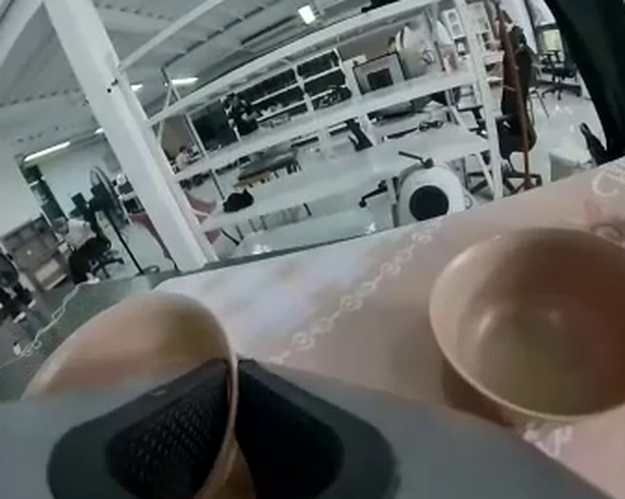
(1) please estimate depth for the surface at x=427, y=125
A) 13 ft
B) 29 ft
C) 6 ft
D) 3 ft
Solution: C
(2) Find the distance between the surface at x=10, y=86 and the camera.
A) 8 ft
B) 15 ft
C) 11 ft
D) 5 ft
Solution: D
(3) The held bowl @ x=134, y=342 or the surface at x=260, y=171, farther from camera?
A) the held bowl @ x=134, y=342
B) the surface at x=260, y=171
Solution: B
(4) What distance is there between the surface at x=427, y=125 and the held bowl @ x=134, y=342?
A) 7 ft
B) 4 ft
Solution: A
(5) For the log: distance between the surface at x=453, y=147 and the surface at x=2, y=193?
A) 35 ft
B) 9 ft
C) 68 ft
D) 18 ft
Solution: D
